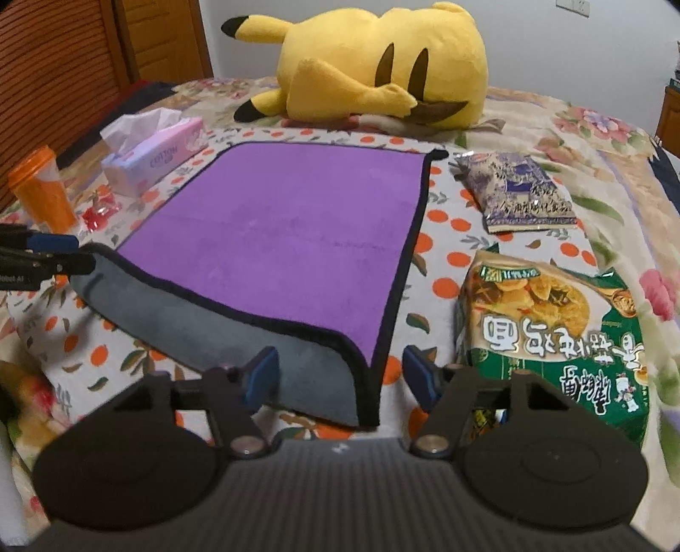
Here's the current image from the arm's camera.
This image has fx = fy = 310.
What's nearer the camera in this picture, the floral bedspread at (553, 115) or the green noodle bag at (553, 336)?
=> the green noodle bag
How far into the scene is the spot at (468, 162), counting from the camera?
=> 31.6 cm
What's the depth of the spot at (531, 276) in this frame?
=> 17.7 cm
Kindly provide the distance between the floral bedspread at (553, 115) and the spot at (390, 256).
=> 66.9 cm
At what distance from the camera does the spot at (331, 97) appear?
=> 42.8 cm
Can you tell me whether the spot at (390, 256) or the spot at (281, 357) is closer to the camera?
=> the spot at (281, 357)
